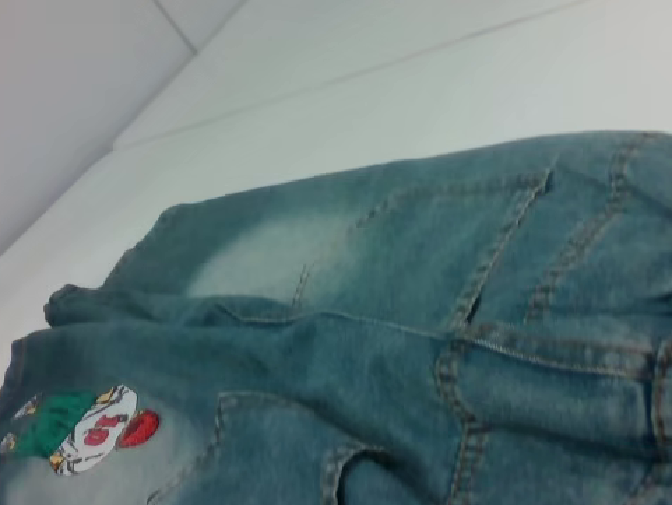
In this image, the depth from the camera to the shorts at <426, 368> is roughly thirty-one centimetres.
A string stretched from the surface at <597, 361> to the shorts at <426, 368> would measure six centimetres.
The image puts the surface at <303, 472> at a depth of thirty-three centimetres.
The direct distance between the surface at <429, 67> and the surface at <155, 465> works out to thirty-four centimetres.
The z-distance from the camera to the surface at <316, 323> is thirty-eight centimetres.
